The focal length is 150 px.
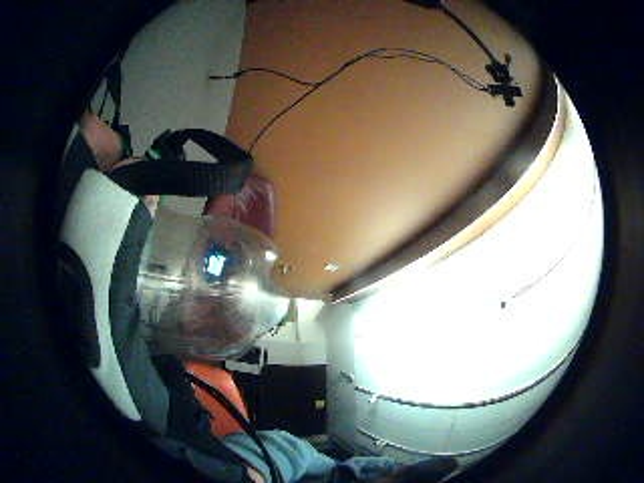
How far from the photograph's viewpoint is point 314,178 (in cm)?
84.5

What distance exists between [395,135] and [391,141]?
0.125 ft

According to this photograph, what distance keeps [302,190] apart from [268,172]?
23.2cm

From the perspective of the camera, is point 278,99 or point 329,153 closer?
point 278,99

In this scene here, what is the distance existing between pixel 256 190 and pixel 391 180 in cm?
79.5

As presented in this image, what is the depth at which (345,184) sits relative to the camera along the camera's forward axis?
2.888ft

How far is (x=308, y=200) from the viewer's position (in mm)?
974

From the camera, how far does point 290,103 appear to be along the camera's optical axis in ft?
1.702

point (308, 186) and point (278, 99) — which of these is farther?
point (308, 186)

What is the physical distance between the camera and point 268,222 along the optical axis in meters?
1.000

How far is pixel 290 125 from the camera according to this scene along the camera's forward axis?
1.987ft

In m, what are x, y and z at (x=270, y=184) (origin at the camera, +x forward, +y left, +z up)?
(0.829, 0.326, 0.283)

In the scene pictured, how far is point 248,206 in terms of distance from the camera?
2.864ft

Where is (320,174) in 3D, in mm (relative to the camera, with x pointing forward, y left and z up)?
(825, 33, 332)

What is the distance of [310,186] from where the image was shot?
0.887 m

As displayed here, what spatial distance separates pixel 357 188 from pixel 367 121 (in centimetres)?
39.4

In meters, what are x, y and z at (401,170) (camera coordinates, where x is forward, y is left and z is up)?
(0.794, -0.437, 0.368)

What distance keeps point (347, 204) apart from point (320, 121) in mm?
545

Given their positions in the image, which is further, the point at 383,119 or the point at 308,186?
the point at 308,186

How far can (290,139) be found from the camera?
26.13 inches

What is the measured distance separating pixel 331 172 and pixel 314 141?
19.2cm
